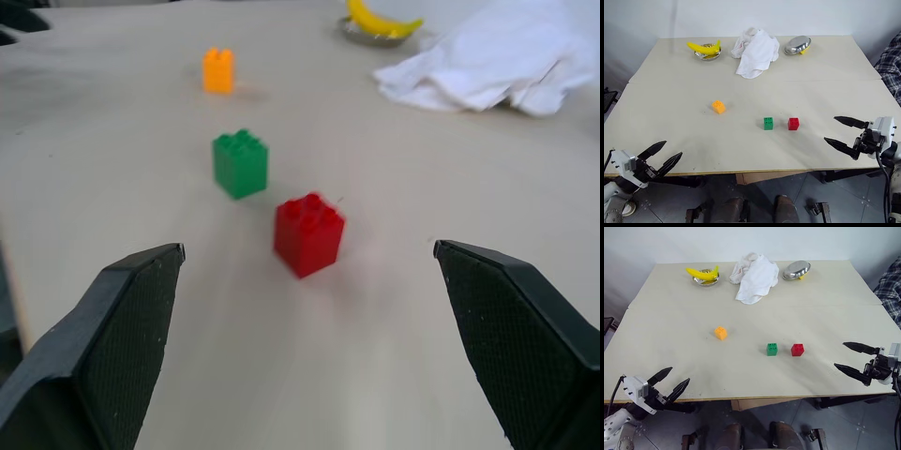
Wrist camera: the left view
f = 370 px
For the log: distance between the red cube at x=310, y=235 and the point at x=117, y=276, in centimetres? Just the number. 14.4
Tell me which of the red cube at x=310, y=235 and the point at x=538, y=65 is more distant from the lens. point at x=538, y=65
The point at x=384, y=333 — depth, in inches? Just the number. 7.9
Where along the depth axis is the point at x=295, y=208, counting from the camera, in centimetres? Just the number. 22.3
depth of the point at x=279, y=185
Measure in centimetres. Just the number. 30.7
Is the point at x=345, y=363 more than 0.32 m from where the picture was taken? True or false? false
